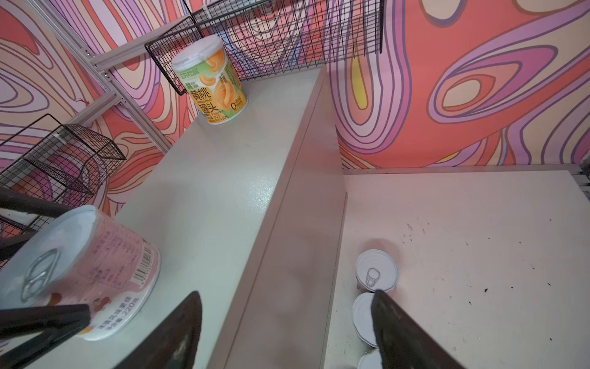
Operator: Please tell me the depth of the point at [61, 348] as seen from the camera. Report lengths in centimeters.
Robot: Around 16.4 cm.
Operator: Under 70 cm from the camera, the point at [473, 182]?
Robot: Yes
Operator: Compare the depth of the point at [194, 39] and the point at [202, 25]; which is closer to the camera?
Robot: That would be the point at [202, 25].
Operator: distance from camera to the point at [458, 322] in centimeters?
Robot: Around 35.3 cm.
